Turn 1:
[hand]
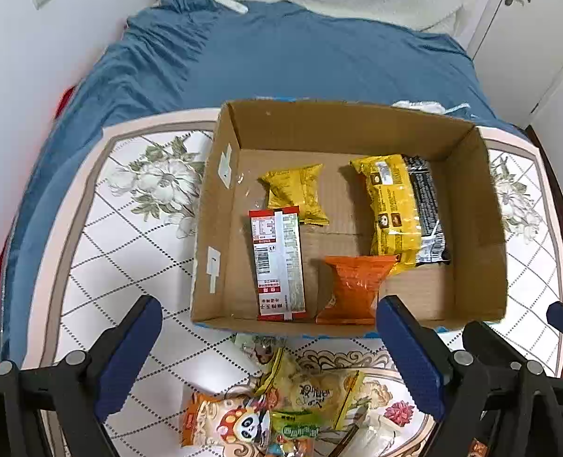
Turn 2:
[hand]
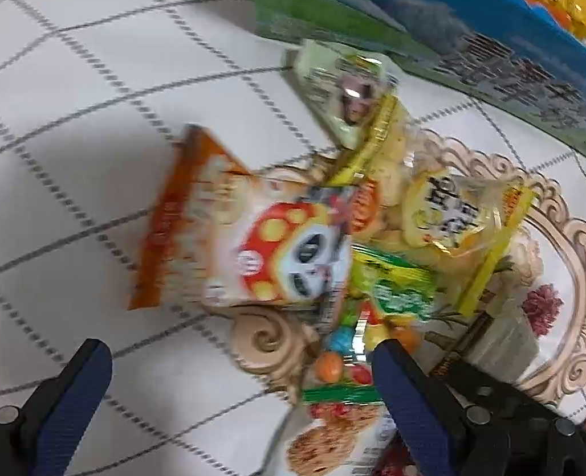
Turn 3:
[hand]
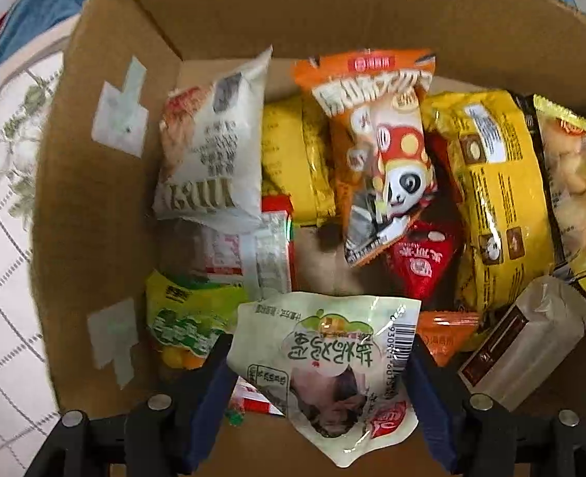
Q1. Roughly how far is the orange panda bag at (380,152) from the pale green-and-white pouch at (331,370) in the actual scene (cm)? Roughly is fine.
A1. 10 cm

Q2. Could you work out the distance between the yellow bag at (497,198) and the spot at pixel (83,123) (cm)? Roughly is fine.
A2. 20 cm

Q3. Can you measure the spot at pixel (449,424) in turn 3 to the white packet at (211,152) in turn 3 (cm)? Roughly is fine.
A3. 14 cm

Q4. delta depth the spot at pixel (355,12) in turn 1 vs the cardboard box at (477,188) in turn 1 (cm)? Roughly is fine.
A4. 67 cm

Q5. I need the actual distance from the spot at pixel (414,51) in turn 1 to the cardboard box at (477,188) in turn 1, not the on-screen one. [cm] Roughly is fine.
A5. 92 cm

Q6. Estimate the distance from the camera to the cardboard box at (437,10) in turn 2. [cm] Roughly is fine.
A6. 12 cm

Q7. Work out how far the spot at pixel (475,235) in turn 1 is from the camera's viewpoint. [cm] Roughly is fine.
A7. 29 cm

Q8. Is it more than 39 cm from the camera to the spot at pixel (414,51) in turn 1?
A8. Yes

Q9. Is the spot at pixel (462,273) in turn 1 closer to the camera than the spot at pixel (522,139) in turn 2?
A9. No

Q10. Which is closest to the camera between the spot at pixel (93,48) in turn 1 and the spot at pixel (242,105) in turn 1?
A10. The spot at pixel (242,105) in turn 1

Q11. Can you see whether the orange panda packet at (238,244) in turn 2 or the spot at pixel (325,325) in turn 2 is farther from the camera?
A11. The spot at pixel (325,325) in turn 2

